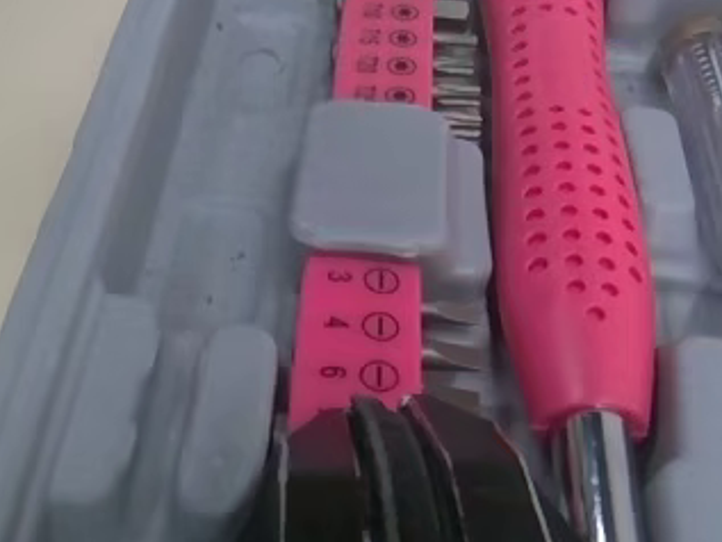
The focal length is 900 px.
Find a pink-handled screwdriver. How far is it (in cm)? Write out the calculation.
Location: (568, 219)
Edges: (497, 290), (649, 278)
Size in pixels = sqrt((649 - 497)^2 + (290 - 278)^2) = 152 px
True size: about 2.0 cm
Depth = focal length * true size / size in pixels = 900 * 2.0 / 152 = 11.8 cm
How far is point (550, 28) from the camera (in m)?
0.151
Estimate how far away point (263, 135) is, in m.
0.148
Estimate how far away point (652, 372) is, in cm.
11.7
